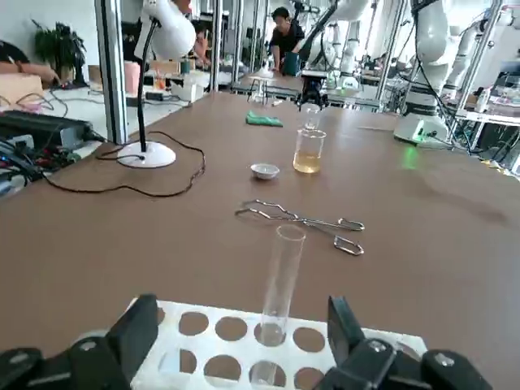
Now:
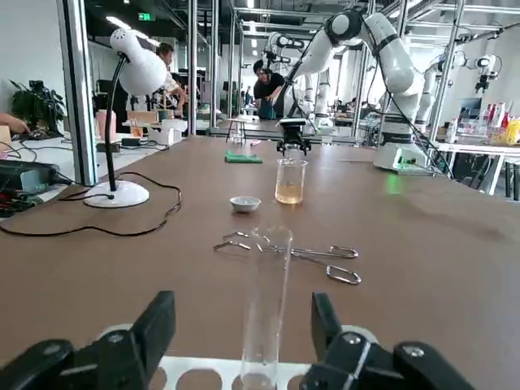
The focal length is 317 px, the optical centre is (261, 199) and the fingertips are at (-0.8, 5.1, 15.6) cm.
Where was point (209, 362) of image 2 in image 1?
[236, 313]
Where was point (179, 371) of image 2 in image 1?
[216, 317]
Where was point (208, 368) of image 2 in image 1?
[237, 317]
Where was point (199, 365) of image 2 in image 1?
[230, 314]
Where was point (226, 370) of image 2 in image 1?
[250, 319]
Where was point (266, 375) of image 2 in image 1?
[278, 325]
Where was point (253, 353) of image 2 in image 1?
[270, 310]
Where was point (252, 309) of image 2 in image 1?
[272, 282]
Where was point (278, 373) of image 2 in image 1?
[287, 325]
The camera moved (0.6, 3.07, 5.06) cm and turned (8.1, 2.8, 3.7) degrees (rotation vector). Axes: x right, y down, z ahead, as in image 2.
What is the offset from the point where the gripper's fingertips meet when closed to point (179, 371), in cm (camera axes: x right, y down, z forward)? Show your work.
In image 1: (216, 317)
Lens distortion: small
Without the rotation = (216, 317) rotated by (-8.1, -2.8, -3.7) degrees = (206, 376)
Parallax in x = 206 − 179 = 27 px
Pixels from centre = 206 − 261 = -55 px
Depth = (focal length × move right − pixels from centre × move ahead) / parallax = (317 × 0.6 − (-55) × 5.06) / 27 = (190.2 − (-278.3)) / 27 = 468.5 / 27 = 17.4 cm
Right of the camera = (x − centre x) × depth / focal length = (179 − 261) × 17.4 / 317 = -4.5 cm
Down from the camera = (y − centre y) × depth / focal length = (371 − 199) × 17.4 / 317 = 9.4 cm
From the fingertips = (right, down, depth) − fingertips = (-4.5, 9.4, 17.4) − (-0.8, 5.1, 15.6) = (-3.7, 4.3, 1.8) cm
Between the fingers? no
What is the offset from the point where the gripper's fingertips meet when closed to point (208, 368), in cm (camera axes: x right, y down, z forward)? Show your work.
In image 1: (237, 317)
Lens distortion: small
Without the rotation = (237, 317) rotated by (-8.1, -2.8, -3.7) degrees = (229, 374)
Parallax in x = 229 − 208 = 21 px
Pixels from centre = 229 − 261 = -32 px
Depth = (focal length × move right − pixels from centre × move ahead) / parallax = (317 × 0.6 − (-32) × 5.06) / 21 = (190.2 − (-161.92)) / 21 = 352.12 / 21 = 16.8 cm
Right of the camera = (x − centre x) × depth / focal length = (208 − 261) × 16.8 / 317 = -2.8 cm
Down from the camera = (y − centre y) × depth / focal length = (368 − 199) × 16.8 / 317 = 9.0 cm
From the fingertips = (right, down, depth) − fingertips = (-2.8, 9.0, 16.8) − (-0.8, 5.1, 15.6) = (-2.0, 3.9, 1.2) cm
Between the fingers? no
